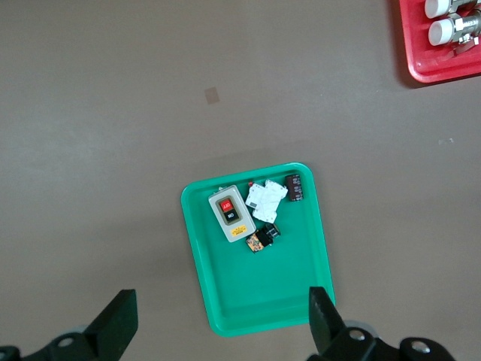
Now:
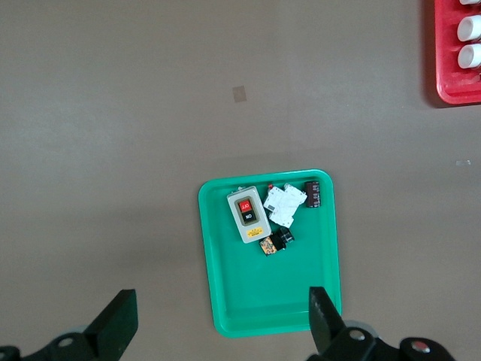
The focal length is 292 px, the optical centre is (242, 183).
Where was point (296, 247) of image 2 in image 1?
[283, 241]
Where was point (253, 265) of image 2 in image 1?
[243, 263]
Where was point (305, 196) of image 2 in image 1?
[286, 190]
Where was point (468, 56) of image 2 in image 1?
[438, 32]
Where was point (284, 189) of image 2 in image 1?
[264, 185]
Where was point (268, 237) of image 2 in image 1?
[254, 234]
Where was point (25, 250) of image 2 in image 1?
[22, 267]
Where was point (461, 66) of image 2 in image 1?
[432, 43]
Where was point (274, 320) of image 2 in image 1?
[269, 316]
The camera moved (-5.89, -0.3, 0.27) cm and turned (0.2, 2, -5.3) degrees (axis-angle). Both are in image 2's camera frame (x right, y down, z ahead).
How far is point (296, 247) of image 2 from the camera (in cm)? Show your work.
In image 1: (283, 241)
Lens distortion: small
With the camera's turn undone = (283, 241) rotated by (-0.2, -2, 5.3) degrees = (267, 245)
Parallax in x = 267 - 296 = -29 px
Pixels from centre = 267 - 242 = 25 px
Depth = (focal length * move right - pixels from centre * move ahead) / parallax = (292 * (-5.89) - 25 * 0.27) / (-29) = (-1719.88 - 6.75) / (-29) = -1726.63 / (-29) = 59.5 cm
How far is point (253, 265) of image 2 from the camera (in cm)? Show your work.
In image 1: (243, 263)
Lens distortion: small
With the camera's turn undone = (243, 263) rotated by (-0.2, -2, 5.3) degrees = (225, 263)
Parallax in x = 225 - 253 = -28 px
Pixels from centre = 225 - 242 = -17 px
Depth = (focal length * move right - pixels from centre * move ahead) / parallax = (292 * (-5.89) - (-17) * 0.27) / (-28) = (-1719.88 - (-4.59)) / (-28) = -1715.29 / (-28) = 61.3 cm
